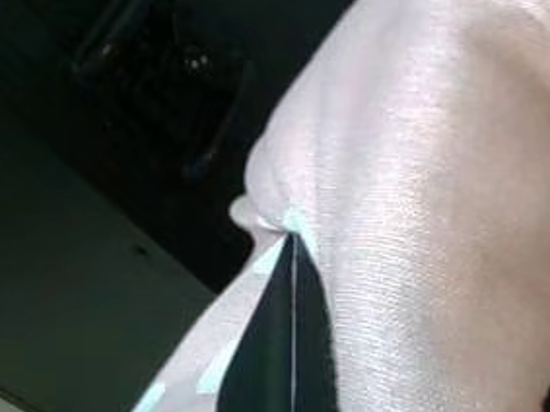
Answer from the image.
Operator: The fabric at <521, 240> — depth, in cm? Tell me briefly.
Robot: 6.9 centimetres.
